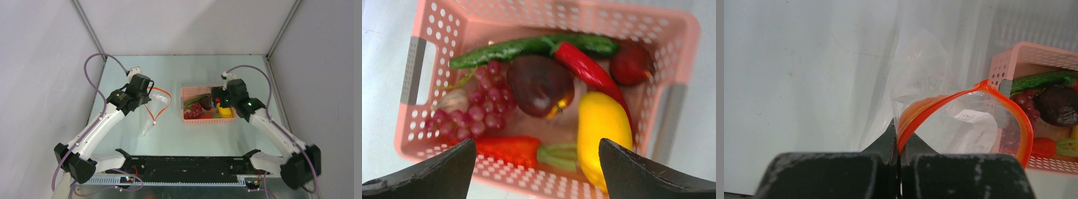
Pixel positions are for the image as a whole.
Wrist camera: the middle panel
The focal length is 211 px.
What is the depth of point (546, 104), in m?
0.23
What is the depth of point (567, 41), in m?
0.26
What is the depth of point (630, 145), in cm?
23.2
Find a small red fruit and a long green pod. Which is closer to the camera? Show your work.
Small red fruit: at (631, 63), depth: about 23.3 cm
Long green pod: at (524, 46), depth: about 27.2 cm
Depths: 23.3 < 27.2
Closer: small red fruit
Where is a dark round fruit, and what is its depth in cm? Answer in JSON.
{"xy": [539, 83], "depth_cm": 23.5}
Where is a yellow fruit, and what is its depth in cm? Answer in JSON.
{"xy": [600, 127], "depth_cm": 23.1}
